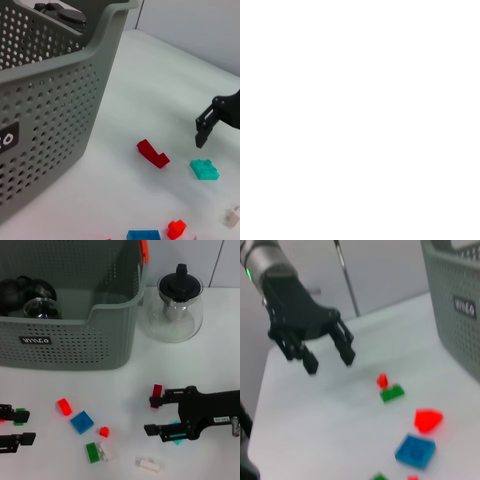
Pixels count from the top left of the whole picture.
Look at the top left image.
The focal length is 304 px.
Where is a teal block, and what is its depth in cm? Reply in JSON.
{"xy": [205, 169], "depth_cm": 43.0}
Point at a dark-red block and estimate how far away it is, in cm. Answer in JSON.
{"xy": [152, 153], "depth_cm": 42.1}
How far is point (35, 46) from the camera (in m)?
0.394
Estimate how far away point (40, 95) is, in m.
0.228
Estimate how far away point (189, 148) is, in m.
0.482
